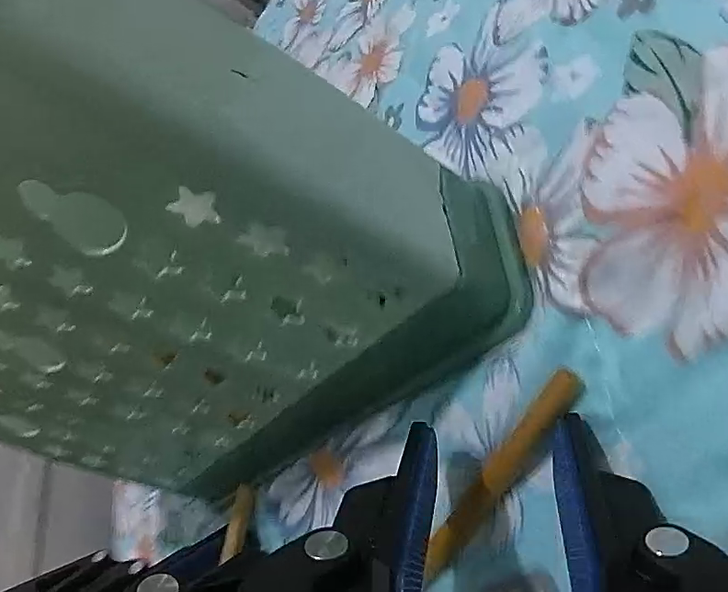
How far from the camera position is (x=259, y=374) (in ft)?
0.494

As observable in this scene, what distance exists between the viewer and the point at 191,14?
0.107 m

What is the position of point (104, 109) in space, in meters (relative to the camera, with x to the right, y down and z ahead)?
(-0.045, -0.030, 0.085)

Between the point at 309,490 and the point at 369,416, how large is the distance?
1.36 inches

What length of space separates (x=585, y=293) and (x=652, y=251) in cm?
1.8

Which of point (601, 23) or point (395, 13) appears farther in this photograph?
point (395, 13)

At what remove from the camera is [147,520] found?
29.9 cm

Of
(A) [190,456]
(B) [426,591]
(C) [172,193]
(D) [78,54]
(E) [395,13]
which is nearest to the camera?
(D) [78,54]

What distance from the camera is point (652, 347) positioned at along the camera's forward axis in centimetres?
9.8

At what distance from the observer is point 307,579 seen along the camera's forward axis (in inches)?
2.94

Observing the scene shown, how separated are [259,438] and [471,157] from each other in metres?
0.111

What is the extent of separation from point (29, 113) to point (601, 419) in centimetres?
12.0

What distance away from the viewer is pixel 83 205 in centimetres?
10.0

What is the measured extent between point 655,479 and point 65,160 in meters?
0.121

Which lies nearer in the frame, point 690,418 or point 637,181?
point 690,418

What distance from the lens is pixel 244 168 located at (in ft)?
0.325

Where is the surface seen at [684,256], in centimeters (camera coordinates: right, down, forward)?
(6.2, -0.8, 9.8)

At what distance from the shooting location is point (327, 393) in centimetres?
15.8

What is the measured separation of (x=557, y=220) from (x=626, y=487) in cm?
6.9

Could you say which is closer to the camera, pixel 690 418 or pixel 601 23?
pixel 690 418

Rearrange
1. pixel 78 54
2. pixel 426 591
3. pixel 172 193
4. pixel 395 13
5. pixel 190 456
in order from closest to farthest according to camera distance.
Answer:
pixel 78 54
pixel 172 193
pixel 426 591
pixel 190 456
pixel 395 13

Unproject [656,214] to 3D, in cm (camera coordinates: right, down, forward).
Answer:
(6.0, -1.7, 10.6)

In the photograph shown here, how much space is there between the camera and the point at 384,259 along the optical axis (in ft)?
0.390
